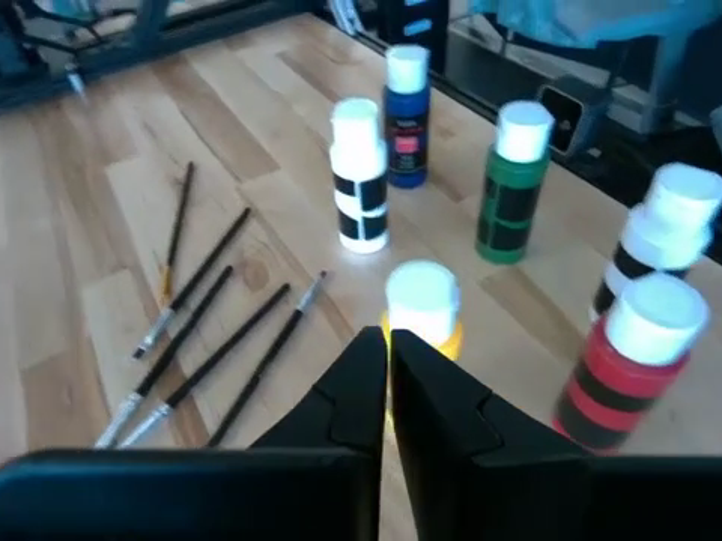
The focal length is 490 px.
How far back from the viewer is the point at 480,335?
0.930 feet

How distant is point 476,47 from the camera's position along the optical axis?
2352mm

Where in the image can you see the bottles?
[385,338]

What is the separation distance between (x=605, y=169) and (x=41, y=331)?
411 millimetres

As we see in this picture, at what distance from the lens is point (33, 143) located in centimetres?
47.0

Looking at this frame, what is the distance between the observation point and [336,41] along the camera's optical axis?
582 millimetres

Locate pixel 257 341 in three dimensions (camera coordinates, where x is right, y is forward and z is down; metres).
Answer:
(-0.062, 0.291, 0.043)

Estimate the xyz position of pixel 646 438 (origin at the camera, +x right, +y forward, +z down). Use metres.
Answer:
(0.138, 0.237, 0.081)

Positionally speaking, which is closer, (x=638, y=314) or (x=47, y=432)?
(x=638, y=314)

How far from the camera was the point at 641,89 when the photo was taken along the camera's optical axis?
1982 mm

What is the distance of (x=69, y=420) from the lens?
0.26 metres

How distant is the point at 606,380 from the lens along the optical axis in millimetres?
191

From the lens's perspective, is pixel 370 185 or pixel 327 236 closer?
pixel 370 185

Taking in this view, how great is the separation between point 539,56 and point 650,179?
213.1cm

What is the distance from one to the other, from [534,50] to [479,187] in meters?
2.16

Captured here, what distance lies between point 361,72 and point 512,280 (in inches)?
12.43

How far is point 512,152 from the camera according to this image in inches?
10.37

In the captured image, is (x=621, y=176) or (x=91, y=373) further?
(x=621, y=176)
